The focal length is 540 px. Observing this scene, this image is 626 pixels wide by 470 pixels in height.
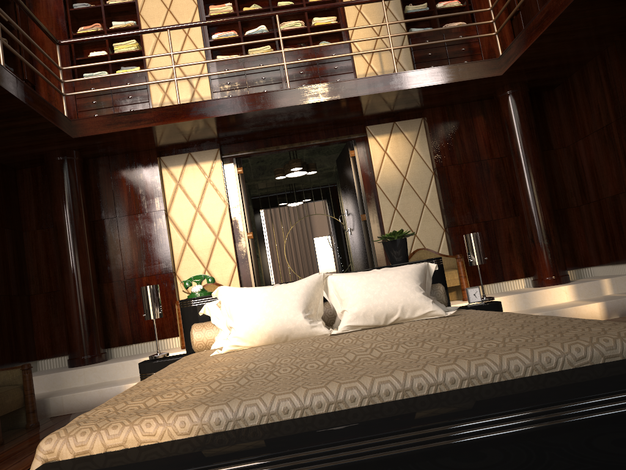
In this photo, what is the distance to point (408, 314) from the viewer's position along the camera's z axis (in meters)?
2.33

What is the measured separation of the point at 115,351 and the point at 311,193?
3346mm

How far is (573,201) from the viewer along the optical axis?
5.41 meters

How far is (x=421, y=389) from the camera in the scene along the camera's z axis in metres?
1.18

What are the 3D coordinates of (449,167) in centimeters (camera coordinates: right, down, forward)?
(135, -67, 540)

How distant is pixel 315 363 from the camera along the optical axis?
1.47m

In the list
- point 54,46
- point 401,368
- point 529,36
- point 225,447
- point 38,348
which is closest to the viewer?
point 225,447

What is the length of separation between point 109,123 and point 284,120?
1545mm

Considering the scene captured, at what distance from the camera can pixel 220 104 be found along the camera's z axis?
4711mm

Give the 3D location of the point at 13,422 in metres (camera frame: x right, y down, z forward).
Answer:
(-2.03, 1.27, 3.67)

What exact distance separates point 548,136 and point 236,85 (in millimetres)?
3210

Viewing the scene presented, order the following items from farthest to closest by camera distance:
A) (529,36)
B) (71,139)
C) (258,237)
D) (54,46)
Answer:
(258,237), (54,46), (71,139), (529,36)

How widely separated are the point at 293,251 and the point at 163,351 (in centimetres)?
277

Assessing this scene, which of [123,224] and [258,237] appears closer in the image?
[123,224]

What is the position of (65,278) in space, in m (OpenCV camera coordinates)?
(-2.17, 0.38, 4.77)

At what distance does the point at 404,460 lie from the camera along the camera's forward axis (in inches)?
36.4

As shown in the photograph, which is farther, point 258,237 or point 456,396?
point 258,237

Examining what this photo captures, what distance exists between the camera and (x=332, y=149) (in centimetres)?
685

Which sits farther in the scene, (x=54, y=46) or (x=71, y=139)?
(x=54, y=46)

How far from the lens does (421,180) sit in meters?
5.47

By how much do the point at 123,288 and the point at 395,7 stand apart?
395 cm

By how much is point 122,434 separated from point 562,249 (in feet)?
16.7

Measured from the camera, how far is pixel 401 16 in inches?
222
